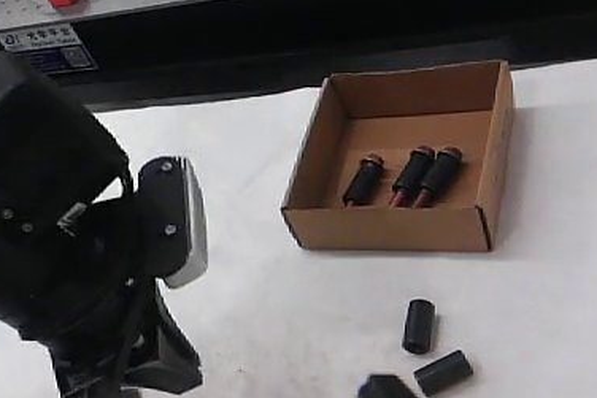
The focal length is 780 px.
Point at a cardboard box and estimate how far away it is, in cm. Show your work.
Location: (383, 229)
Edge pixels: (299, 154), (507, 157)
Apparent span = sqrt((507 - 299)^2 + (157 - 154)^2) = 208 px
Actual span: about 15.6 cm
Distance = focal length * actual span / apparent span = 780 * 15.6 / 208 = 58.5 cm
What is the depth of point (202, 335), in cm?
59.9
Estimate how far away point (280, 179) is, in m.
0.679
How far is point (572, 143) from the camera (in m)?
0.586
